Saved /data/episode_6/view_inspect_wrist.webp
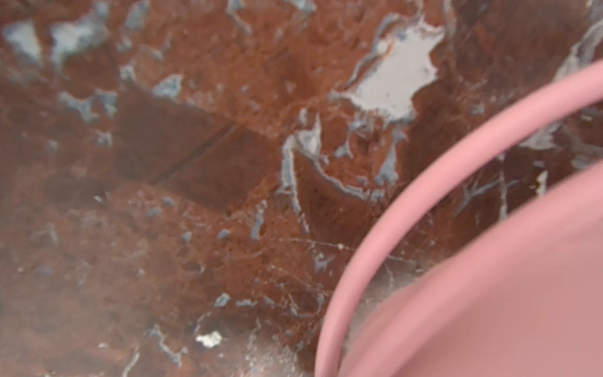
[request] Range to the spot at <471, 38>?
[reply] 2.9 inches
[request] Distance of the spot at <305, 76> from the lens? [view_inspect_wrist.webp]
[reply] 3.0 inches
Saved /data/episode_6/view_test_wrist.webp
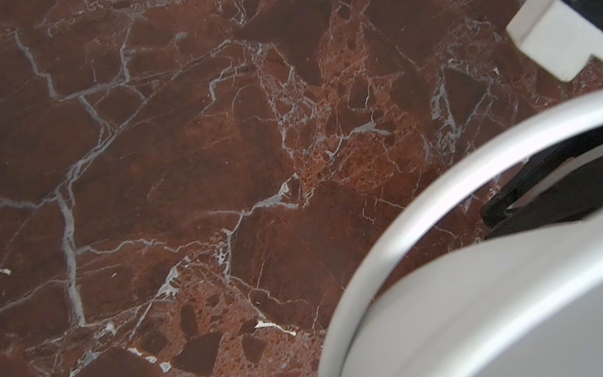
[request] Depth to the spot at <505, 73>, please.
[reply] 11.6 inches
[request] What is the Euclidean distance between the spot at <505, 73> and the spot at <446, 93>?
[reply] 2.3 inches
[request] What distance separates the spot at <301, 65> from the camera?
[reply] 10.9 inches
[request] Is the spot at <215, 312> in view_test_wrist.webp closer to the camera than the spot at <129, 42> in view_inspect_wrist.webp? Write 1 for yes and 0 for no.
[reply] 0
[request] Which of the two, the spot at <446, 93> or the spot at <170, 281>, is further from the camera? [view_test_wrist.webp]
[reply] The spot at <446, 93>
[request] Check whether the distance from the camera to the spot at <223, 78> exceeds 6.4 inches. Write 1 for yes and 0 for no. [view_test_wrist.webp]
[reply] 1
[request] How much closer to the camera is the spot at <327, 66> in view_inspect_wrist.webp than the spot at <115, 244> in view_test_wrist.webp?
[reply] 6.4 inches
